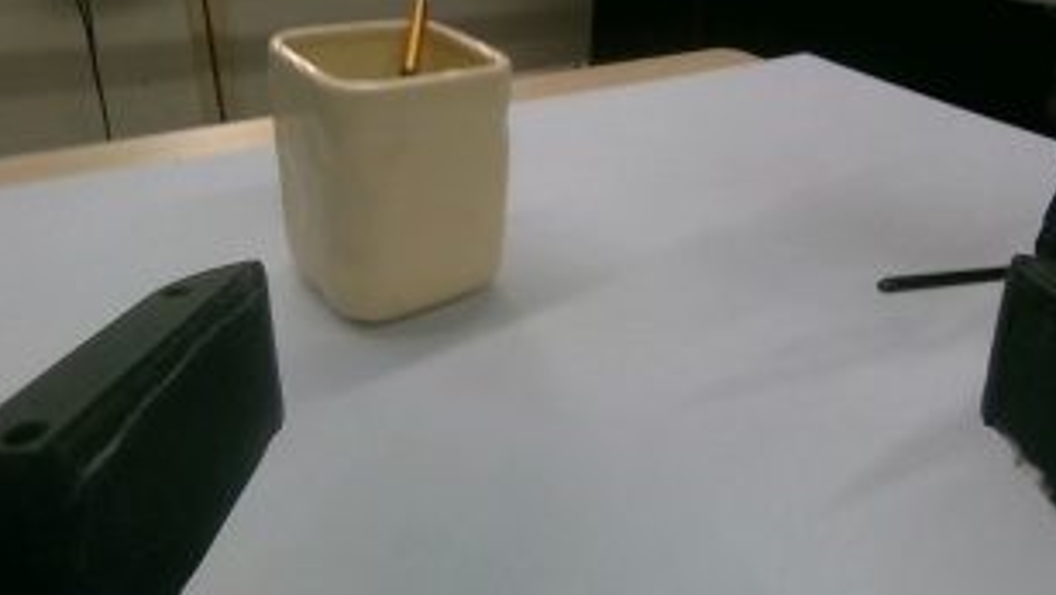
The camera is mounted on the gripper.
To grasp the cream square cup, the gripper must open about 97 millimeters.
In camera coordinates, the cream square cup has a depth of 278 millimeters.
